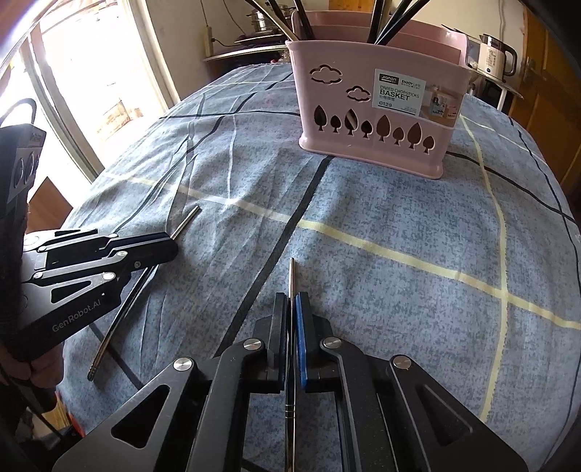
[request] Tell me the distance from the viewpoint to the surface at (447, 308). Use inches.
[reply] 4.2
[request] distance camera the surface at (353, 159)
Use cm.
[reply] 19.0
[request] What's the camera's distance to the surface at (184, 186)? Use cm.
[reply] 19.7
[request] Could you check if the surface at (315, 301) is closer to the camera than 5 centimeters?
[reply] no
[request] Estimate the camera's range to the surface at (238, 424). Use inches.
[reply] 1.8
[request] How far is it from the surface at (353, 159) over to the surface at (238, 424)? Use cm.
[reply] 20.6
